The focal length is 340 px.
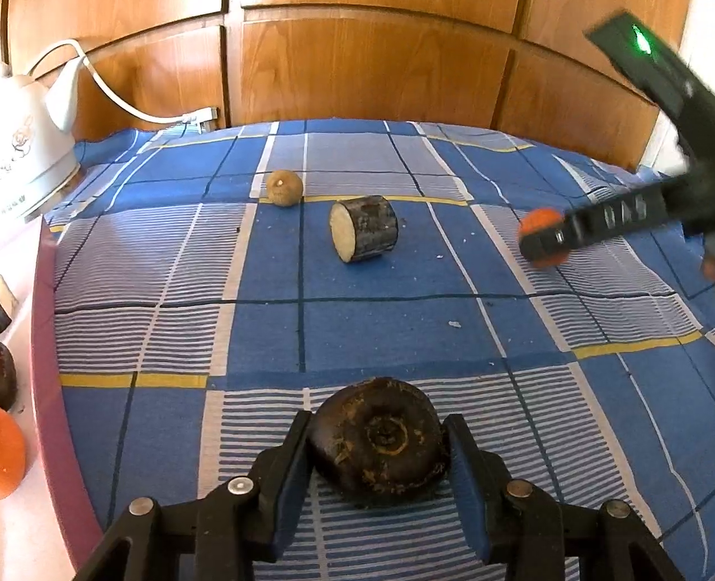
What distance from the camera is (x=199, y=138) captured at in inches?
13.87

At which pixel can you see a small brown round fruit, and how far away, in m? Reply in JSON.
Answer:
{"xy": [285, 187], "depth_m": 0.229}

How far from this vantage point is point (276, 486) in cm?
7.1

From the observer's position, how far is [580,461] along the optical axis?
0.110 metres

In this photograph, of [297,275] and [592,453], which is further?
[297,275]

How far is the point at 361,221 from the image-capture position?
178 millimetres

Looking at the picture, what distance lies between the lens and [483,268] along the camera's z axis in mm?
205

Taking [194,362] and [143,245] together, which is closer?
[194,362]

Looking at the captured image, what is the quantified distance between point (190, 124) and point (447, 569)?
0.492 meters

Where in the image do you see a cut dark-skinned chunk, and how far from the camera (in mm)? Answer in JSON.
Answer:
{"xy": [363, 229], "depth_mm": 178}

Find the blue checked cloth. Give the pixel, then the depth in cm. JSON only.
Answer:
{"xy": [382, 321], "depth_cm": 16.5}

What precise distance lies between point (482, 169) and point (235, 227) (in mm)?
251

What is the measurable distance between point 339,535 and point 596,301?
21.0 cm

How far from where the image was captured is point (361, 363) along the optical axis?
0.145m

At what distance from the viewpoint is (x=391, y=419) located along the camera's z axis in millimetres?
98

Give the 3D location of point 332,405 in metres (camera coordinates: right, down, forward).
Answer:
(-0.008, 0.035, 0.102)

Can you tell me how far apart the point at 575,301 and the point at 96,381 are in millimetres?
273

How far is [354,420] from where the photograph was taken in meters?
0.096

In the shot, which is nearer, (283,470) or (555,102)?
(283,470)

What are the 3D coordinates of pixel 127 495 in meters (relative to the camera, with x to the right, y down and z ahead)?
(-0.087, 0.071, 0.089)
